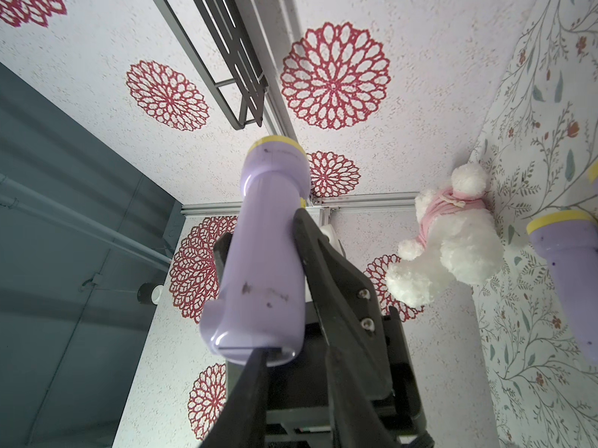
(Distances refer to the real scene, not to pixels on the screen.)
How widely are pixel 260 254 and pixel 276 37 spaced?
442 mm

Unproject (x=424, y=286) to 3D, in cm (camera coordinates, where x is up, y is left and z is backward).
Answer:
(-9.2, -20.0, -40.4)

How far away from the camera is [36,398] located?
81.74 inches

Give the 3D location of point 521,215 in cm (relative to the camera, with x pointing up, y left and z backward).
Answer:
(1.2, -31.7, -35.9)

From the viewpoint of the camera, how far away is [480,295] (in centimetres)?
51.9

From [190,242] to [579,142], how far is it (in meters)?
0.98

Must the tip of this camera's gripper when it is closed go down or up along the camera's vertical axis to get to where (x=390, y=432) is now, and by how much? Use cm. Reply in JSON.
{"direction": "down", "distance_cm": 3.6}

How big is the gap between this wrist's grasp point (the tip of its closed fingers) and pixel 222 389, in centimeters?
73.6

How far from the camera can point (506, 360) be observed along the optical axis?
0.42 meters

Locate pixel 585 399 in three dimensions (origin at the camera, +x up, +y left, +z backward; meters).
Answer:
(-0.166, -0.289, -0.258)

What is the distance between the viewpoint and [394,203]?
29.51 inches

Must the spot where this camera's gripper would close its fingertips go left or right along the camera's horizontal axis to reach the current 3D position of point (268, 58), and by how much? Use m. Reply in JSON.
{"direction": "left", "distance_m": 0.054}

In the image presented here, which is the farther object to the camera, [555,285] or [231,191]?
[231,191]

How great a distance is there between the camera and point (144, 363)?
787mm

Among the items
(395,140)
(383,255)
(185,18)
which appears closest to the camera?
(185,18)

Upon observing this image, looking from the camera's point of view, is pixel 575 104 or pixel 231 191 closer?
pixel 575 104

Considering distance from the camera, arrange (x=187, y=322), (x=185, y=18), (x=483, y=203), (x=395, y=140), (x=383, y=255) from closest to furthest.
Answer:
(x=185, y=18) < (x=483, y=203) < (x=395, y=140) < (x=383, y=255) < (x=187, y=322)

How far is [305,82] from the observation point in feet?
1.57

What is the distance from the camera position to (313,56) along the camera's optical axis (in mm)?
438

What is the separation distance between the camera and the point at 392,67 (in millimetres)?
439

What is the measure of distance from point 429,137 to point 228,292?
0.60 meters

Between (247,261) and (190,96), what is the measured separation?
55.6 centimetres

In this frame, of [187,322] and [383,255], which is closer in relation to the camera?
[383,255]

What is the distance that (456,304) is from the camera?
62.2 centimetres

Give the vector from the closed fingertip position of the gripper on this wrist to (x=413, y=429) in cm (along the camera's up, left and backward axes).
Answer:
(-3.2, -4.8, -1.1)

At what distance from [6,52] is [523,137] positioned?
3.005ft

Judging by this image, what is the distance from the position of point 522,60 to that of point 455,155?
263 millimetres
